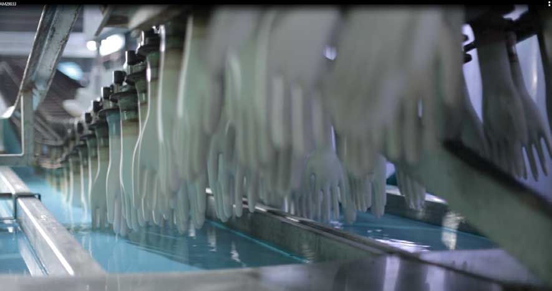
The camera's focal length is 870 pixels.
> I'd like to know the distance between the white latex glove @ column 169, row 107 and the latex glove @ column 196, row 102. Use a full sentence.
The white latex glove @ column 169, row 107 and the latex glove @ column 196, row 102 sit about 0.5 ft from each other.
> Distance of the latex glove @ column 196, row 102 from the lens? Use a full sentence.
In camera coordinates, the latex glove @ column 196, row 102 has a depth of 4.9 ft.
> Say how far the surface at column 521, row 230 is from the surface at column 244, row 120. Use a full sentence.
The surface at column 521, row 230 and the surface at column 244, row 120 sit about 1.6 ft from each other.
